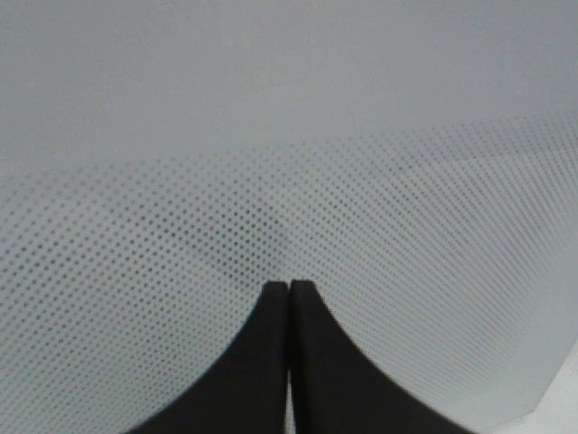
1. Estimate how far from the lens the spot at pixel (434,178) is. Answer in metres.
It's about 0.240 metres away.
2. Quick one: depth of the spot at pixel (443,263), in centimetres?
26.1 centimetres or so.
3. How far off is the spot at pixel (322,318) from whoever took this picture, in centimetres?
Close to 9.6 centimetres.
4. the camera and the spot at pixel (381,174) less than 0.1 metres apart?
No.
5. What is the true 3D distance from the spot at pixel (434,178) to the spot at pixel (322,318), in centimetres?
The distance is about 16.5 centimetres.
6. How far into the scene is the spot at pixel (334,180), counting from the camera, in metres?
Maybe 0.221 metres.
